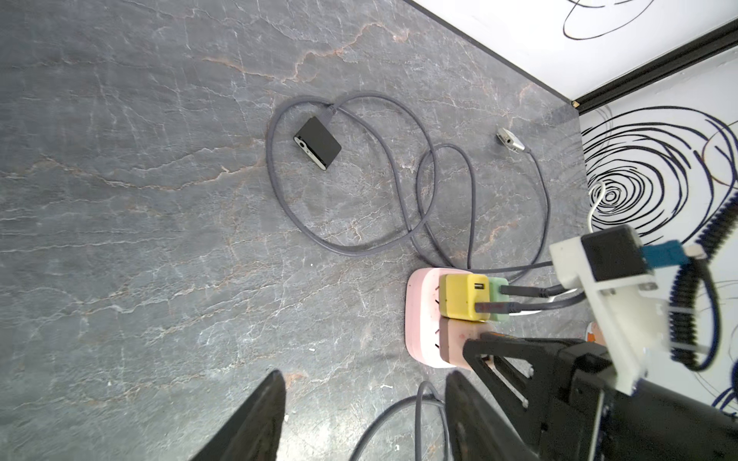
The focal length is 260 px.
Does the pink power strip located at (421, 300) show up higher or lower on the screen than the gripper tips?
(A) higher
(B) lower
A
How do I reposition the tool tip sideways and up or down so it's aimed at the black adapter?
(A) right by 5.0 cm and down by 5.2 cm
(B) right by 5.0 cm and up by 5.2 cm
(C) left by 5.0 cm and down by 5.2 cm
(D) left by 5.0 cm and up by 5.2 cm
D
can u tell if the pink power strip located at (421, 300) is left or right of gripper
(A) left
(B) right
B
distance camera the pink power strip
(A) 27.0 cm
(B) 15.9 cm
A
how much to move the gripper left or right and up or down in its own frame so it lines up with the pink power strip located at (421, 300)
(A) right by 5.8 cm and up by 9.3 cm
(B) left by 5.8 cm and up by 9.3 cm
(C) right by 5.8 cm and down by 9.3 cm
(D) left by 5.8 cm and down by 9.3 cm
C
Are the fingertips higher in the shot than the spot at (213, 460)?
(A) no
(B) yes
B
